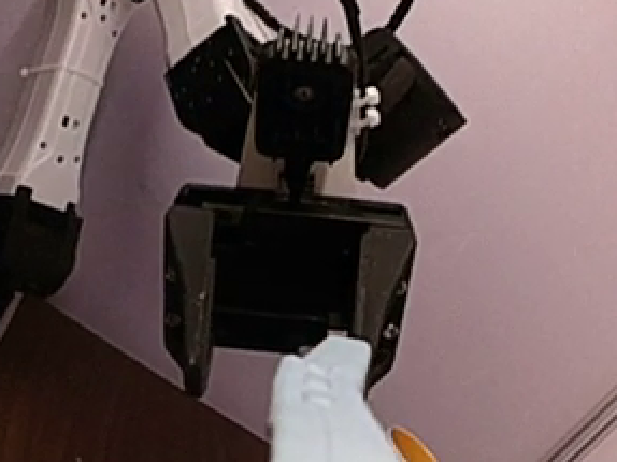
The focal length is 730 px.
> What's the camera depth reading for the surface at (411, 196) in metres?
0.805 m
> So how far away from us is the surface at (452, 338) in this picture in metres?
0.879 m
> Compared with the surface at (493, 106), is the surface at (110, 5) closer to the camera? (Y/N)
Y
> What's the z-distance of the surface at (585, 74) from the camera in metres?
0.780 m
